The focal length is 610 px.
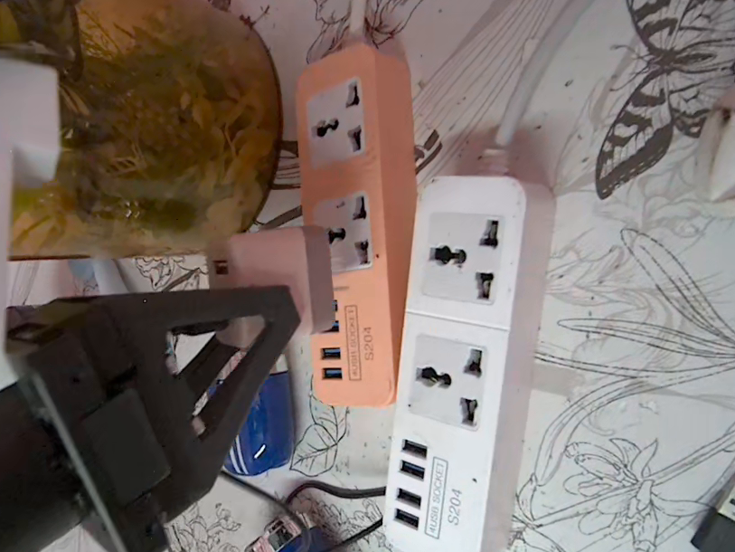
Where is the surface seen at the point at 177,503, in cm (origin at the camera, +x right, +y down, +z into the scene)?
(-5.7, 6.4, 17.3)

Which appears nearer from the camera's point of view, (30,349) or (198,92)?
(30,349)

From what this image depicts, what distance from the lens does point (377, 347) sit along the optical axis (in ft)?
0.939

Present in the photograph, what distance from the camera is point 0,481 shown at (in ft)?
0.511

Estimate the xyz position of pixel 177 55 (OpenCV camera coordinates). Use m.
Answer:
(-0.098, -0.102, 0.310)

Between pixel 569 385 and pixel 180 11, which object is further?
pixel 180 11

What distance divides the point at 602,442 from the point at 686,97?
0.417 feet

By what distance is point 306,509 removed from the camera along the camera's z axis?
0.351m

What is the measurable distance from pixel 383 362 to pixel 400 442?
35mm

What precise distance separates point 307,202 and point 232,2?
0.155 m

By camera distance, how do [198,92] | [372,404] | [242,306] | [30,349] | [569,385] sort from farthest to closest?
[198,92], [372,404], [569,385], [242,306], [30,349]

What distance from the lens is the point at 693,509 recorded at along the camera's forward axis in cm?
23.9

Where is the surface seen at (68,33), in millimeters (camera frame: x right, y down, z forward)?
(-133, -98, 266)

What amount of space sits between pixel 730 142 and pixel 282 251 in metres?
0.155

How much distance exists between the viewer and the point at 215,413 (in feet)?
0.647

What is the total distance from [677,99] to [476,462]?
15.0cm

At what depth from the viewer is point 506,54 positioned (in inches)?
11.31

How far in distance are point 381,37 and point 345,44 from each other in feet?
0.063

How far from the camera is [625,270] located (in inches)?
10.07

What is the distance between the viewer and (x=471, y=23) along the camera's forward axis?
29.7 centimetres

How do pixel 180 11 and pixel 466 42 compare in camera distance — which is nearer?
pixel 466 42

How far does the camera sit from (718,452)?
23.6 centimetres

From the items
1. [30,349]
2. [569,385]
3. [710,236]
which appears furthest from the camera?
[569,385]
